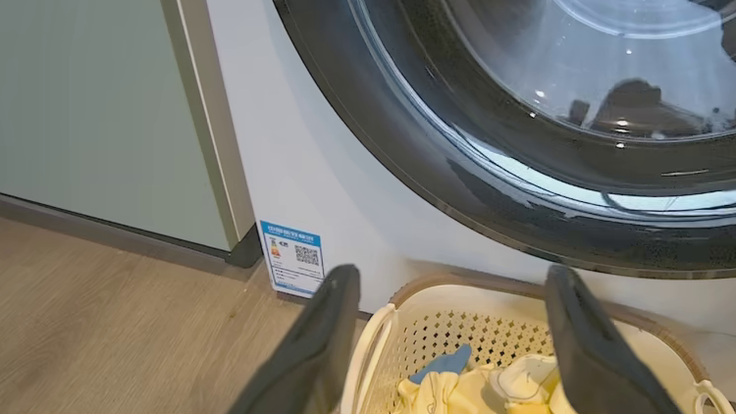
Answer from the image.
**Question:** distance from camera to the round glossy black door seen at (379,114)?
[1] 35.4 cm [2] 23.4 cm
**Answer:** 1

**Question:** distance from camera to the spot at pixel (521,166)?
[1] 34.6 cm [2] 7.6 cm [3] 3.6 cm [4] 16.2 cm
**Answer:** 1

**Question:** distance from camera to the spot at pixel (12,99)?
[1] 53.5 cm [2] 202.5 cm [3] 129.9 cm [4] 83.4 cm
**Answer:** 1

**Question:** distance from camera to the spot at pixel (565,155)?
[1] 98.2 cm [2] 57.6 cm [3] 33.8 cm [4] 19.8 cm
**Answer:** 3

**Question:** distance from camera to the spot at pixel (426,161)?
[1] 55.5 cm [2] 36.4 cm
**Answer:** 2

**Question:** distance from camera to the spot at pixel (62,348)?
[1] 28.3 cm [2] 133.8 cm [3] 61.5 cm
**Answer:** 3

